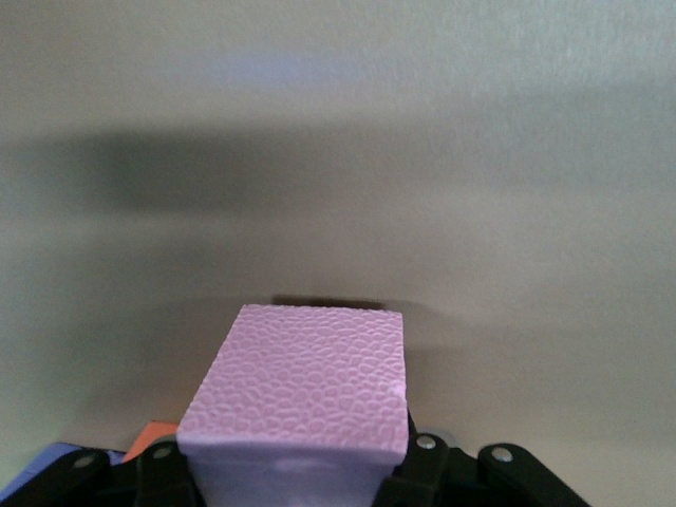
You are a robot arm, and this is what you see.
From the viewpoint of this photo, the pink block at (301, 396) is 11.3 cm away.
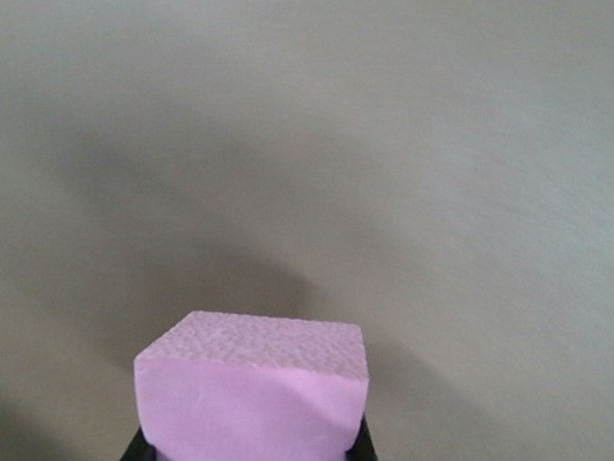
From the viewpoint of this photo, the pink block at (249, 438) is 12.3 cm away.
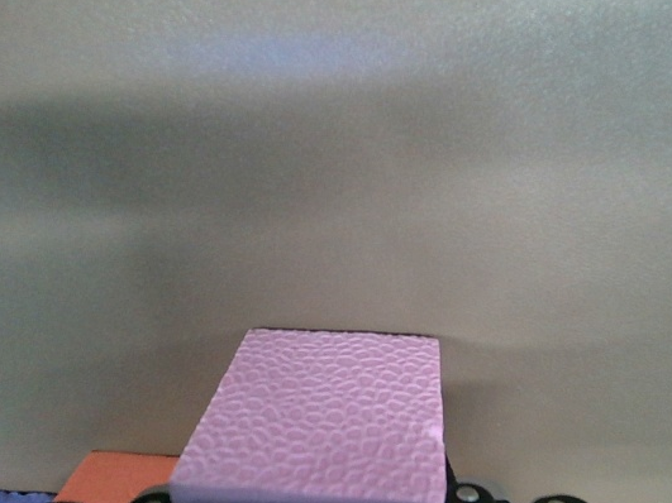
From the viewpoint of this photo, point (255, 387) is 12.7 cm away.
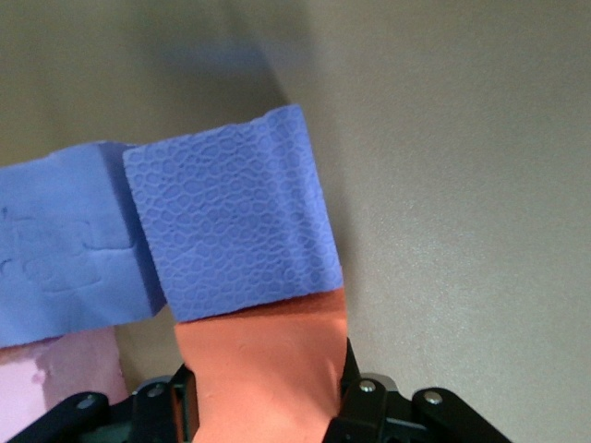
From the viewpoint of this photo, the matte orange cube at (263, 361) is 11.9 cm away.
